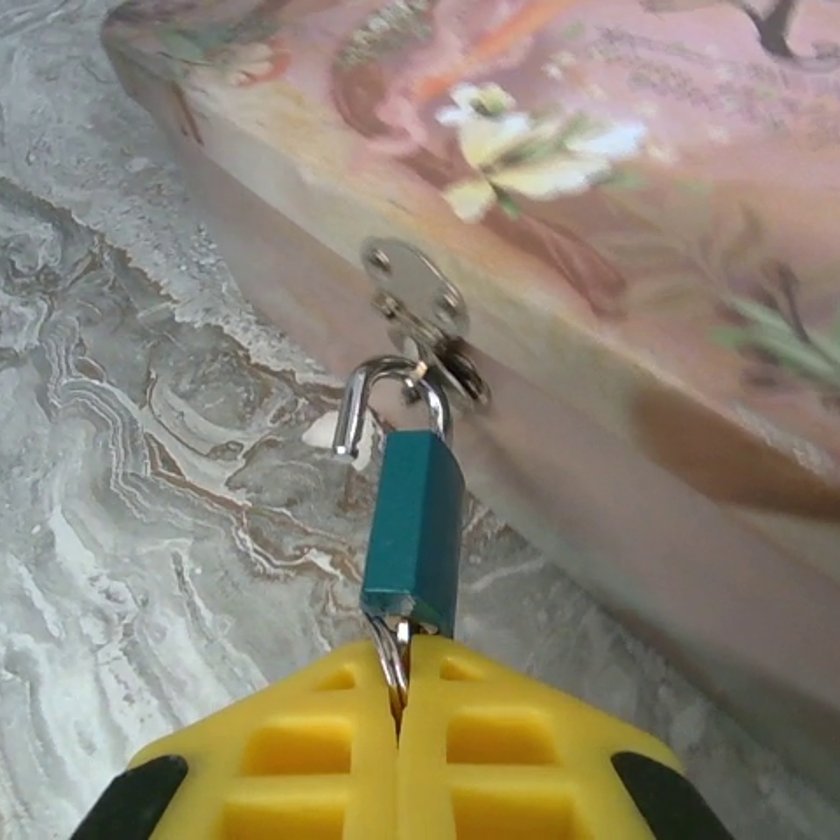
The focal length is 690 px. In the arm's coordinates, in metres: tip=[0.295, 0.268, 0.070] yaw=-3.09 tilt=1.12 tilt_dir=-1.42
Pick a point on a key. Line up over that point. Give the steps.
Key: at (389, 637)
Spot straight below the gripper: (396, 679)
Gap right in the picture ≈ 0.001 m
Gap up in the picture ≈ 0.001 m
Picture right, in the arm's axes = (cos(yaw), sin(yaw)) = (cos(-3.09), sin(-3.09)) = (-0.999, -0.052)
Picture up, in the arm's axes = (-sin(yaw), cos(yaw)) = (0.052, -0.999)
Move = gap right × picture right + gap up × picture up = 0.001 × (-0.999, -0.052) + 0.001 × (0.052, -0.999) = (-0.001, -0.001) m
Goal = tip + move = (0.295, 0.268) + (-0.001, -0.001) = (0.294, 0.267) m
Distance to move = √((-0.001)² + (-0.001)²) = 0.001 m
Already lined up (within 0.02 m)? 0.001 < 0.02, so yes
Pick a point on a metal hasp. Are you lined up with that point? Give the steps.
Metal hasp: at (419, 301)
Spot straight below the gripper: (396, 679)
Gap right in the picture ≈ 0.008 m
Gap up in the picture ≈ 0.054 m
Picture right, in the arm's axes = (cos(yaw), sin(yaw)) = (cos(-3.09), sin(-3.09)) = (-0.999, -0.052)
Picture up, in the arm's axes = (-sin(yaw), cos(yaw)) = (0.052, -0.999)
Move = gap right × picture right + gap up × picture up = 0.008 × (-0.999, -0.052) + 0.054 × (0.052, -0.999) = (-0.005, -0.054) m
Goal = tip + move = (0.295, 0.268) + (-0.005, -0.054) = (0.290, 0.214) m
Distance to move = √((-0.005)² + (-0.054)²) = 0.054 m
Lined up (within 0.02 m)? 0.054 ≥ 0.02, so no
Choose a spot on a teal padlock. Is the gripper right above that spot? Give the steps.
Teal padlock: at (415, 520)
Spot straight below the gripper: (396, 679)
Gap right in the picture ≈ 0.006 m
Gap up in the picture ≈ 0.014 m
Picture right, in the arm's axes = (cos(yaw), sin(yaw)) = (cos(-3.09), sin(-3.09)) = (-0.999, -0.052)
Picture up, in the arm's axes = (-sin(yaw), cos(yaw)) = (0.052, -0.999)
Move = gap right × picture right + gap up × picture up = 0.006 × (-0.999, -0.052) + 0.014 × (0.052, -0.999) = (-0.005, -0.014) m
Goal = tip + move = (0.295, 0.268) + (-0.005, -0.014) = (0.290, 0.254) m
Distance to move = √((-0.005)² + (-0.014)²) = 0.015 m
Lined up (within 0.02 m)? 0.015 < 0.02, so yes
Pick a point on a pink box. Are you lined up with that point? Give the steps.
Pink box: at (667, 210)
Spot straight below the gripper: (396, 679)
Gap right in the picture ≈ 0.045 m
Gap up in the picture ≈ 0.048 m
Picture right, in the arm's axes = (cos(yaw), sin(yaw)) = (cos(-3.09), sin(-3.09)) = (-0.999, -0.052)
Picture up, in the arm's axes = (-sin(yaw), cos(yaw)) = (0.052, -0.999)
Move = gap right × picture right + gap up × picture up = 0.045 × (-0.999, -0.052) + 0.048 × (0.052, -0.999) = (-0.042, -0.050) m
Goal = tip + move = (0.295, 0.268) + (-0.042, -0.050) = (0.253, 0.218) m
Distance to move = √((-0.042)² + (-0.050)²) = 0.065 m
Lined up (within 0.02 m)? 0.065 ≥ 0.02, so no
